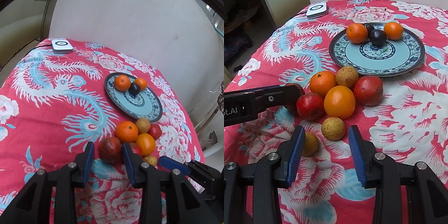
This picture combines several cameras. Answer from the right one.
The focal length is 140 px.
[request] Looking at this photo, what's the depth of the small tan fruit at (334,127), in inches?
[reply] 5.0 inches
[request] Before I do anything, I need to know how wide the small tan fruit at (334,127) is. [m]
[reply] 0.023 meters
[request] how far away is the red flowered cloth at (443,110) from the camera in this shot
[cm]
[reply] 12.1 centimeters
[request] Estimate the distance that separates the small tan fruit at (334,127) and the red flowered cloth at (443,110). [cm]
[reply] 12.5 centimeters
